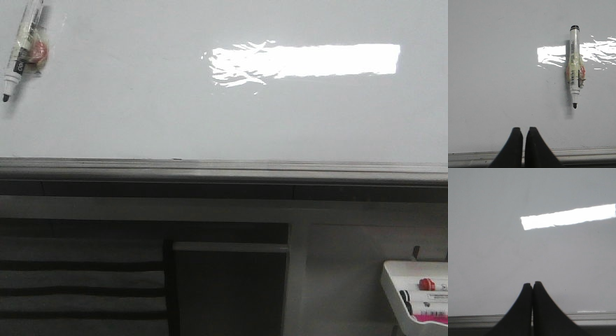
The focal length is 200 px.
Ignoring sideways offset, the marker located at (574,66) is ahead of the fingertips along the gripper's axis by 8in.
The side offset from the fingertips to the marker located at (574,66) works out to 3in to the right.
